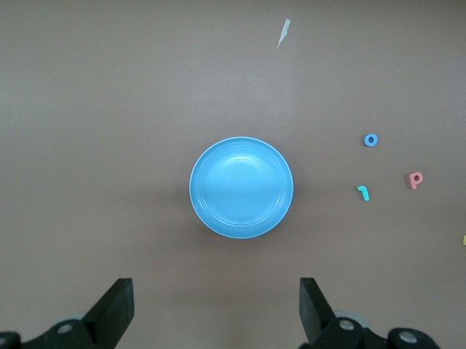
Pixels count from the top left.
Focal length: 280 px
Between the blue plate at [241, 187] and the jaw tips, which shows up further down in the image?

the jaw tips

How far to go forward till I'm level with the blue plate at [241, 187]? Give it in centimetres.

about 39 cm

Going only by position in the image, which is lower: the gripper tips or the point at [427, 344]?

the point at [427, 344]

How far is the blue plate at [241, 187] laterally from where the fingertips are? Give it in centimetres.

2 cm to the right

